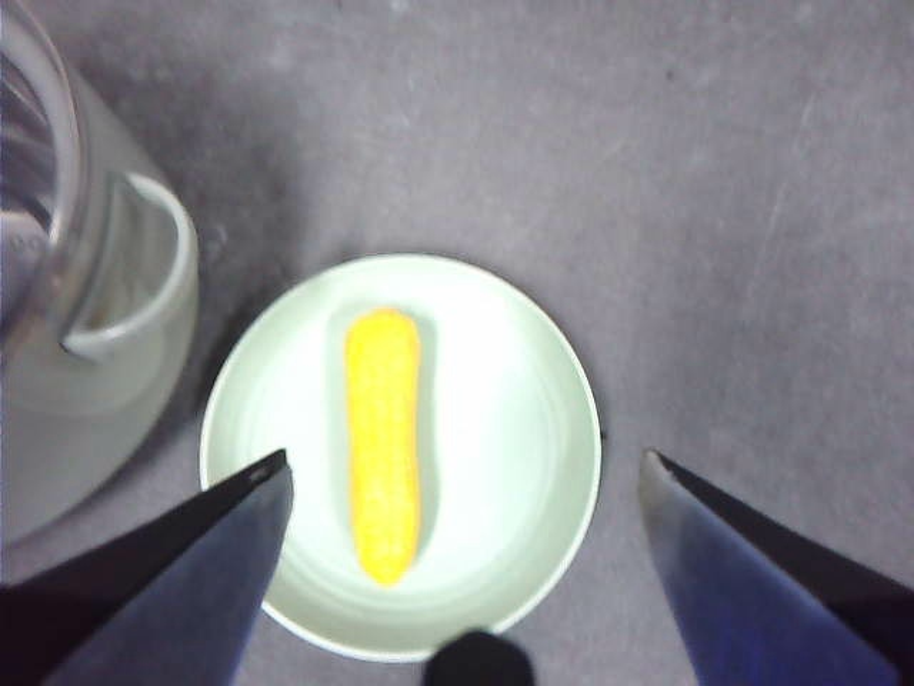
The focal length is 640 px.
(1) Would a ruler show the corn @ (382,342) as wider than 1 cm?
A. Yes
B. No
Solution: A
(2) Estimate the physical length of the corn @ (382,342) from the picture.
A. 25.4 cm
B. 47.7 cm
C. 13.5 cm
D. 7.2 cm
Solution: C
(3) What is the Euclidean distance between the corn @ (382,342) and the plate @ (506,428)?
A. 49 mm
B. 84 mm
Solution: B
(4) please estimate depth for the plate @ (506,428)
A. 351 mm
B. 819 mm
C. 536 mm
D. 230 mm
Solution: A
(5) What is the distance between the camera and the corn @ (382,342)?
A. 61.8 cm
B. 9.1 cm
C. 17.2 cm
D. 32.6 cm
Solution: D
